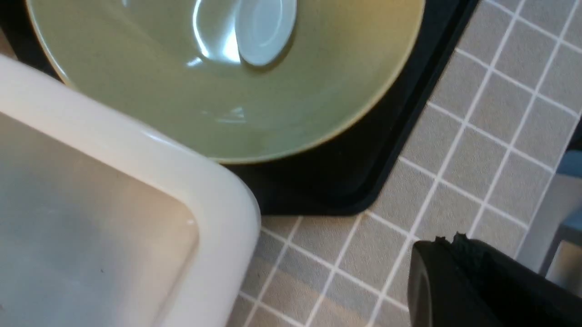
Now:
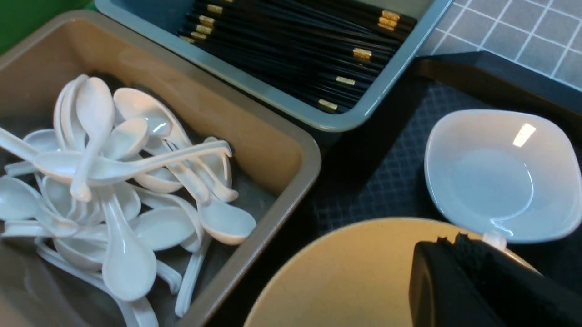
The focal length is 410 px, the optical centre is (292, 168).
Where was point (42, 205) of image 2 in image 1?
out of view
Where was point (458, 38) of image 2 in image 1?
out of view
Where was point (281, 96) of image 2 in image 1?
out of view
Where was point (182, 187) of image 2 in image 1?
out of view
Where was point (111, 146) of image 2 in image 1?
out of view
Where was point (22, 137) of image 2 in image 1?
out of view
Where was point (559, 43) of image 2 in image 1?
out of view
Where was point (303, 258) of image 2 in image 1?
out of view
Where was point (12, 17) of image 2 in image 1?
out of view
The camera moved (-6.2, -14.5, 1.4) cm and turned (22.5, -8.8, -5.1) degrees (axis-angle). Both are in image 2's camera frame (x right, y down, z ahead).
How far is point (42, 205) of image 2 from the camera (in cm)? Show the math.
Match in image 1: out of view, so can't triangulate
Estimated depth ≈ 36.0 cm
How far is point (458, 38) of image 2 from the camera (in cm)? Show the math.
Match in image 1: out of view, so can't triangulate
Estimated depth ≈ 47.3 cm
